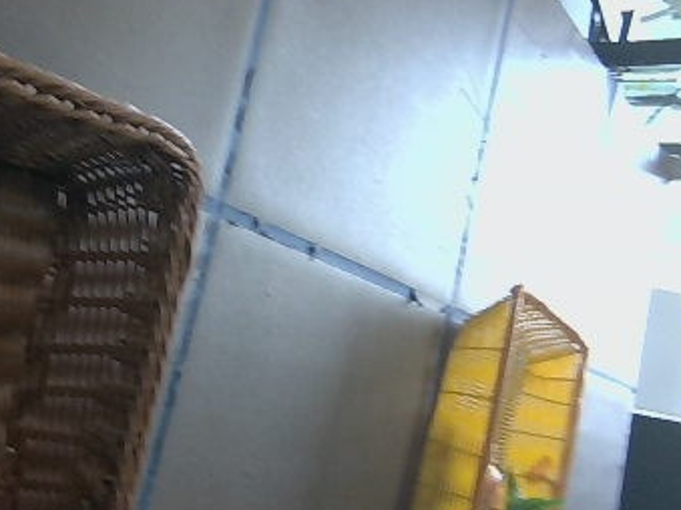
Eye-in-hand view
The range from the camera to point (107, 171) is 44 centimeters.
From point (314, 133) to point (219, 494) it is 24 centimeters.
The distance from the camera to point (169, 237) is 45 centimeters.
Measured point to point, point (282, 262) and point (380, 213) are 12 centimeters apart.
From the viewpoint of this photo, point (314, 133) is 62 centimeters away.
